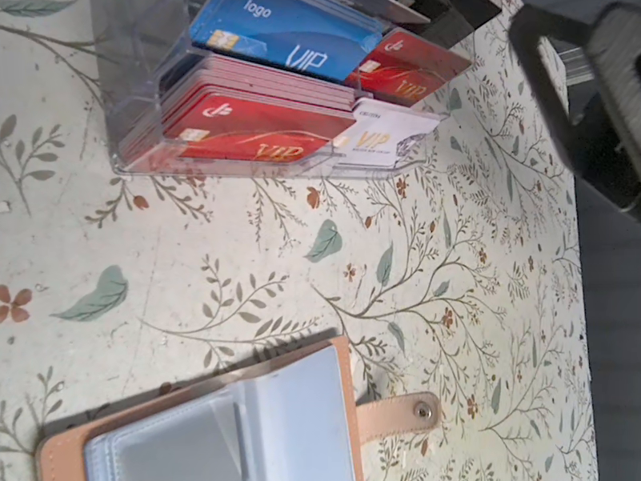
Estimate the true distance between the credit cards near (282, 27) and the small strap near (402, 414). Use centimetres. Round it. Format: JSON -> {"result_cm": 21}
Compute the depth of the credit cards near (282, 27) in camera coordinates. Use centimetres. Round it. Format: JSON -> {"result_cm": 22}
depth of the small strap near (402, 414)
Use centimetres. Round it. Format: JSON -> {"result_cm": 32}
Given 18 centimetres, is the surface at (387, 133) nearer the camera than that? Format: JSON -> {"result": false}
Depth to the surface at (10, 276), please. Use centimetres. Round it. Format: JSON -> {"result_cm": 20}
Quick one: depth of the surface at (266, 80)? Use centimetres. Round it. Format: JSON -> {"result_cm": 22}
